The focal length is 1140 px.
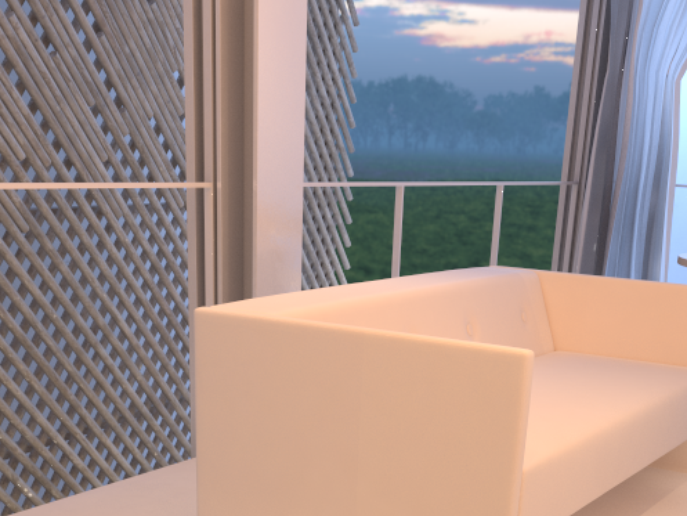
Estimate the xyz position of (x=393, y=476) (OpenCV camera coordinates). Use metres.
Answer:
(0.06, 0.27, 1.48)

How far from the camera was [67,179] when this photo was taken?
13.8 feet

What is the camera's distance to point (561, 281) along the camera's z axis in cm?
236

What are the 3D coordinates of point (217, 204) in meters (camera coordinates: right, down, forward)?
(-0.23, -0.09, 2.23)

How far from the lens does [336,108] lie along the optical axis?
6124mm

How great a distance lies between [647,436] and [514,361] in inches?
22.7

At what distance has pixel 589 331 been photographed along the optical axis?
2.33 meters

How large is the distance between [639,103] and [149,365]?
208 centimetres

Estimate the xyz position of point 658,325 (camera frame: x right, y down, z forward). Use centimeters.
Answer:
(60, 13, 226)

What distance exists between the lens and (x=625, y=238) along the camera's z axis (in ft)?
12.3

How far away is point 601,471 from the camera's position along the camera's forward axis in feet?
5.50

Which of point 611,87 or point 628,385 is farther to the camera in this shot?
point 611,87

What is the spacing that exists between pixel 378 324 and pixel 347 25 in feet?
14.8

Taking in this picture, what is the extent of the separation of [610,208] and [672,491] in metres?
1.81

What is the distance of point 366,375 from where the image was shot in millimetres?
1490

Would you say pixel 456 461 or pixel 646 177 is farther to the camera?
pixel 646 177

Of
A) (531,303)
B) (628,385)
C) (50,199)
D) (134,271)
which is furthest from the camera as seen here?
(134,271)

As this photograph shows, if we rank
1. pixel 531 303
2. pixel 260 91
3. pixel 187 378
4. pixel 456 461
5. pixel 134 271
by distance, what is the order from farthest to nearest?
pixel 187 378, pixel 134 271, pixel 531 303, pixel 260 91, pixel 456 461

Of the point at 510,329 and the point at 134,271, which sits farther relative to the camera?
the point at 134,271

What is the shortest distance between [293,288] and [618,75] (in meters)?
1.77

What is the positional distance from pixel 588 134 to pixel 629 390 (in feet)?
6.51

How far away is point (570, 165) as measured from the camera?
384 cm

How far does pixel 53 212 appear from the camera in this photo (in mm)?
4309
